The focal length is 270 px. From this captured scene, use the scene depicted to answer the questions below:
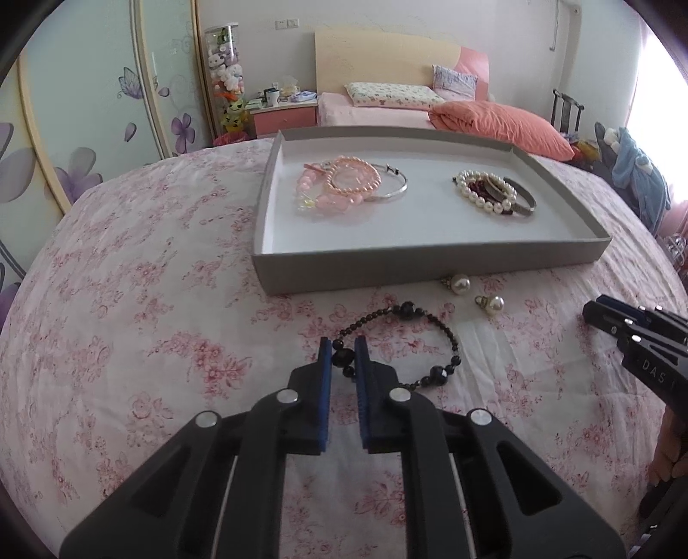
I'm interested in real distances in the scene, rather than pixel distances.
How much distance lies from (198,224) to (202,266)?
0.183ft

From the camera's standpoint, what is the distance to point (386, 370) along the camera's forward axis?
0.304 ft

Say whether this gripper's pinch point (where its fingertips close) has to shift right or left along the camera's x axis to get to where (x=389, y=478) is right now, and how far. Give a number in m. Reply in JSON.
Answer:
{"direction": "right", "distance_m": 0.021}

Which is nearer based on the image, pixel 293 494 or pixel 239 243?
pixel 293 494

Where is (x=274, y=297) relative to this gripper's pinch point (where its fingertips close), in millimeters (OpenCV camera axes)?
(-41, -25, 24)

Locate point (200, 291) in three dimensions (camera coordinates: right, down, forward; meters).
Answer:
(-0.094, 0.007, 0.156)

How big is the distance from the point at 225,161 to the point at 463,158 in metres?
0.301

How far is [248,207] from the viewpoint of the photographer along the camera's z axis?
216 mm

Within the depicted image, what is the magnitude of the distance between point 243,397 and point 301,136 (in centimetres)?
26.4

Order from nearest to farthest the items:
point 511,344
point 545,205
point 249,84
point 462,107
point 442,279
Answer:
1. point 511,344
2. point 442,279
3. point 545,205
4. point 462,107
5. point 249,84

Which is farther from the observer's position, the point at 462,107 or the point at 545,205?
the point at 462,107

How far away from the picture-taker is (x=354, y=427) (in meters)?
0.109

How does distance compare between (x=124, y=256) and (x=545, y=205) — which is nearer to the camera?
(x=124, y=256)

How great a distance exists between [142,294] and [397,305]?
18.0 centimetres

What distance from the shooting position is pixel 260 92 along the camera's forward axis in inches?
61.52

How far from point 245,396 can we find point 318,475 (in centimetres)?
5.2

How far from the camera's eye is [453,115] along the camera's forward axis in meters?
1.031

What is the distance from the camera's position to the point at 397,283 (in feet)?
0.518

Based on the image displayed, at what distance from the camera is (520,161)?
0.277 meters

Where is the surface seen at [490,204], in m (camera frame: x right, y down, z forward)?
(0.135, -0.070, 0.208)

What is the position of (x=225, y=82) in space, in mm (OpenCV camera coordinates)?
(-819, -1381, 1324)

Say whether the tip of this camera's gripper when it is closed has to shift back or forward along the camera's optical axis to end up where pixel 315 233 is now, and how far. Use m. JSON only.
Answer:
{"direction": "forward", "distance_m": 0.059}

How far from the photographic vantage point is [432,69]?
1501mm

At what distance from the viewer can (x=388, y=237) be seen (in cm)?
18.8

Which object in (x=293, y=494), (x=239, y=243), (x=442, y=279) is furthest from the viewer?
(x=239, y=243)

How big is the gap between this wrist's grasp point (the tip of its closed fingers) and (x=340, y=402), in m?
0.027

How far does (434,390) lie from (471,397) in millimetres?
21
